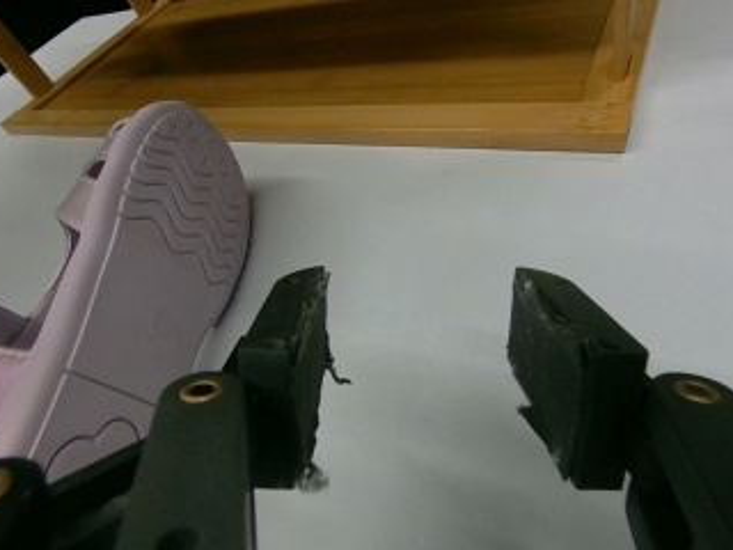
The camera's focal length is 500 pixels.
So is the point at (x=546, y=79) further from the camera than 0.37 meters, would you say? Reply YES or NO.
NO

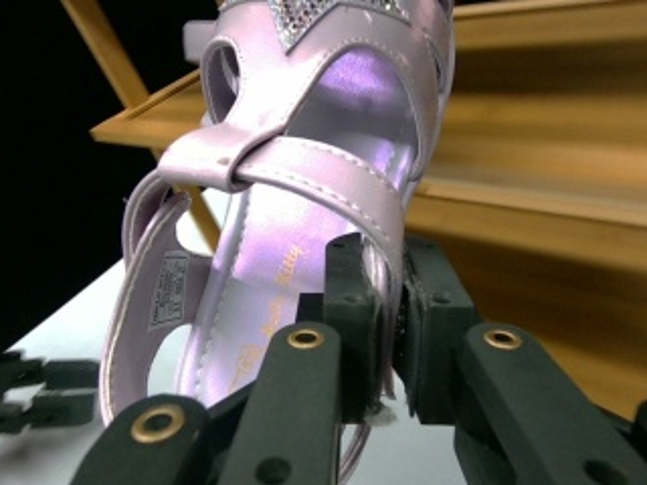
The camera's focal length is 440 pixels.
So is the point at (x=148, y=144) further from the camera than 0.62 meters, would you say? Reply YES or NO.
NO

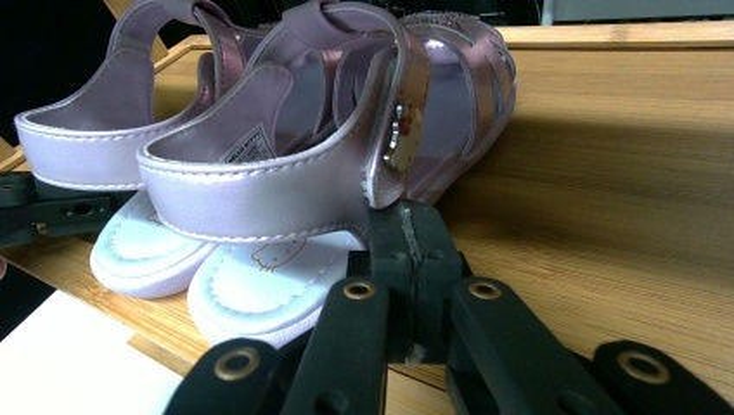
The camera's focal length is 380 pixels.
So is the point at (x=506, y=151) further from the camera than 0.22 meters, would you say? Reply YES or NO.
NO

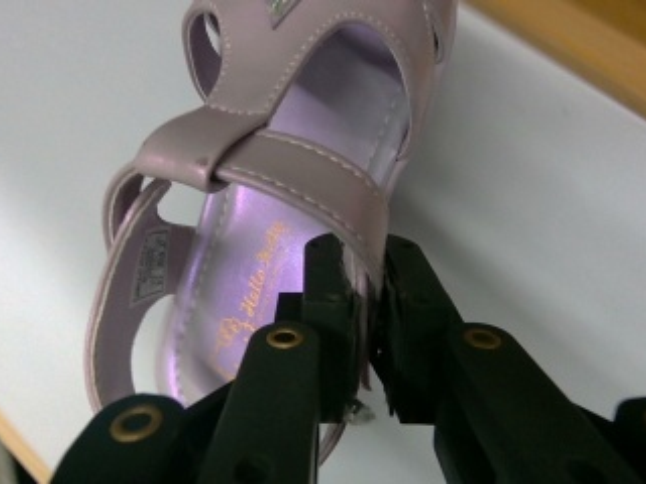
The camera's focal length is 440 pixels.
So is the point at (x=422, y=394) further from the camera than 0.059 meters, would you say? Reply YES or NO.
YES

